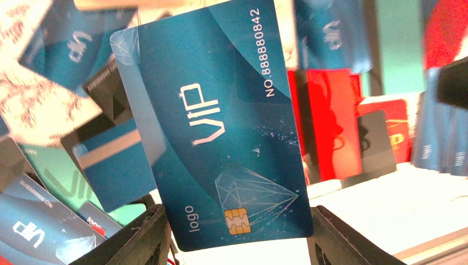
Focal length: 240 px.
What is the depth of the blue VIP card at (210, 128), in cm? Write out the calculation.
Actual span ≈ 5.3 cm
Edge pixels: (142, 141), (293, 114)
Span in pixels = √((293 - 142)² + (141 - 114)²) = 153 px
Distance = focal length · actual span / span in pixels = 240 · 5.3 / 153 = 8.3 cm
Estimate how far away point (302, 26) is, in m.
0.190
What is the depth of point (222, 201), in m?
0.089
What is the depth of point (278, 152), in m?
0.082
